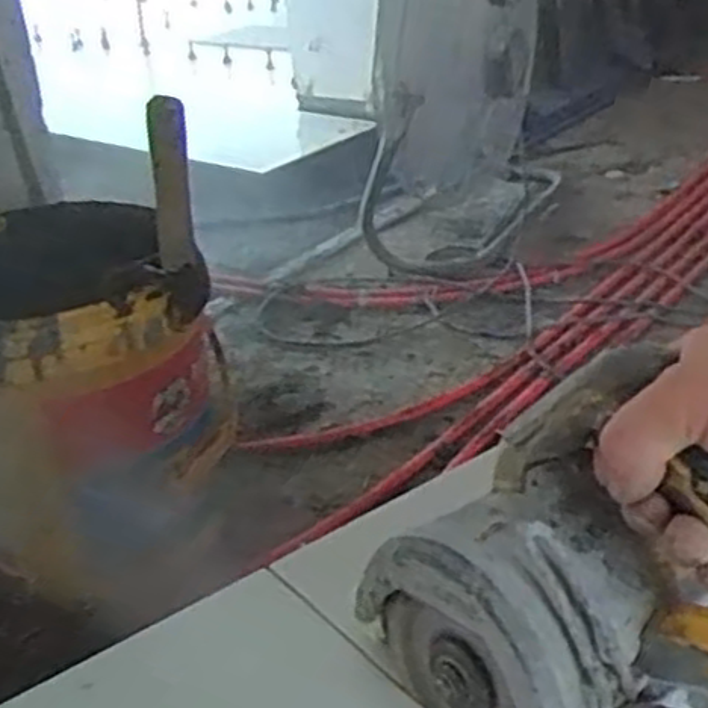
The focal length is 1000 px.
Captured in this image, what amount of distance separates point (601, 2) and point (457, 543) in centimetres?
261.1

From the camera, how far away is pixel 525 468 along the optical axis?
0.40 metres

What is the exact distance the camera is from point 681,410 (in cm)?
31.7

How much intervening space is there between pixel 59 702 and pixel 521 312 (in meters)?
1.16

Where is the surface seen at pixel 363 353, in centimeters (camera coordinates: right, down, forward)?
(1.5, -0.1, 146.7)

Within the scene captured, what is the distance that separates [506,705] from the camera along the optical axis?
0.38 metres

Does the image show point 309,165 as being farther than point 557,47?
No

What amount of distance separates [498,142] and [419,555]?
1.70 metres

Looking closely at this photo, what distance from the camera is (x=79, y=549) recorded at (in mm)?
981

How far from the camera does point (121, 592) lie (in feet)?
3.39

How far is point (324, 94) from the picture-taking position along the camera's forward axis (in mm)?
2431

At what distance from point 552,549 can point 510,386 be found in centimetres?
97.0

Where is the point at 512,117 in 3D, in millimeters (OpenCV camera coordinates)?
(318, -475, 2012)

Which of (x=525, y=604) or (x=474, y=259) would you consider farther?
(x=474, y=259)

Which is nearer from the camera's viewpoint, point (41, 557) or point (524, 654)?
point (524, 654)

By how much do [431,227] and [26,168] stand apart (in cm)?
84.4

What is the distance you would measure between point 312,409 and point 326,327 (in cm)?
22.7

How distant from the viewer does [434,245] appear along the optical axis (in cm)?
184.5

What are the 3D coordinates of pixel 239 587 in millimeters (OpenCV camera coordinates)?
(-58, 118, 500)

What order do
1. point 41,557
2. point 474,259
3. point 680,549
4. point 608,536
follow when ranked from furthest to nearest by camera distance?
point 474,259, point 41,557, point 608,536, point 680,549

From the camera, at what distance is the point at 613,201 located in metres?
1.98

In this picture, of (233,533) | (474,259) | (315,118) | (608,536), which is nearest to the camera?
(608,536)

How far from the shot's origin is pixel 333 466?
1.18 meters
